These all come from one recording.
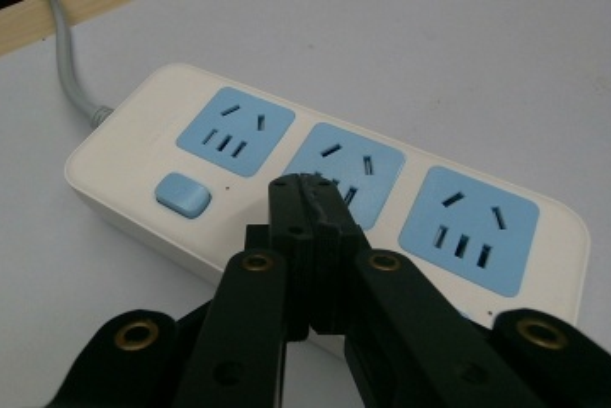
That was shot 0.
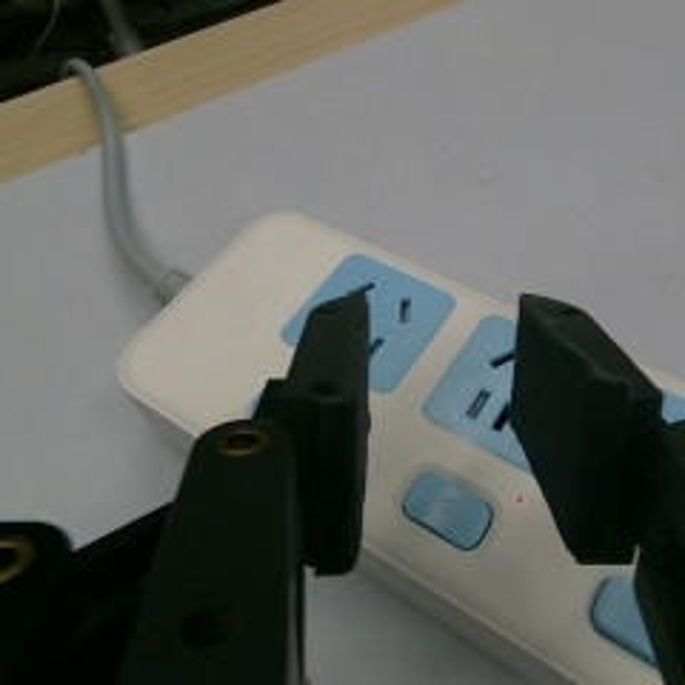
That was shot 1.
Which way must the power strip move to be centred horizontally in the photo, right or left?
left

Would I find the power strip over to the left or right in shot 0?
left

